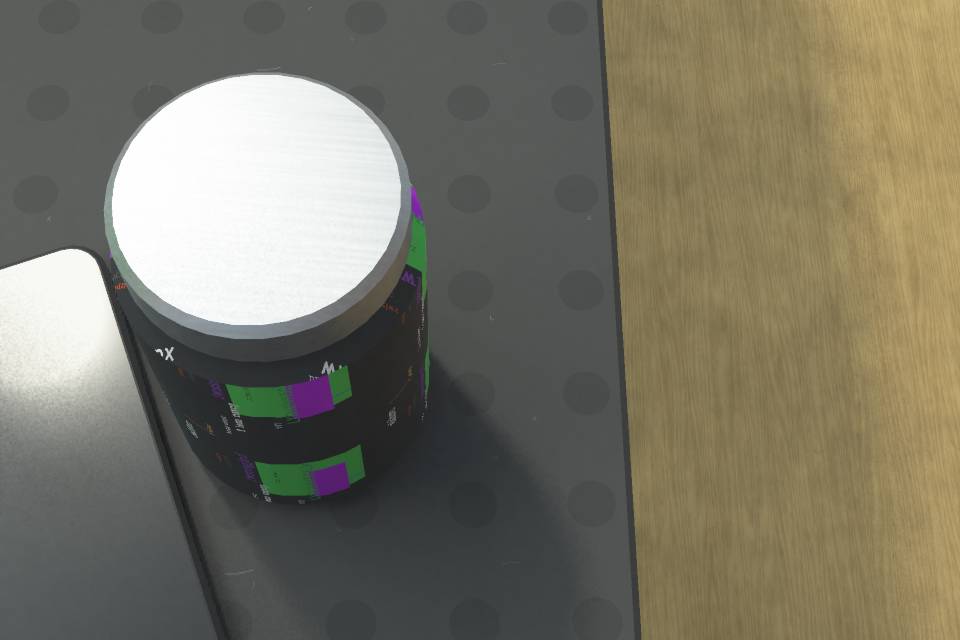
- If I'm looking through this camera, how far away is the jar near column 276, row 282?
- Roughly 10.7 inches.
- I want to know how far point column 380, row 353 is from the camera.
- About 11.6 inches from the camera.
- What's the distance to point column 53, row 12 from the camera position?
- 16.7 inches, roughly.
- Distance of point column 380, row 353 relative to the jar near column 276, row 282?
- About 1.3 inches apart.
- closer to camera: point column 368, row 477 or point column 307, row 318?
- Point column 307, row 318 sits closer.
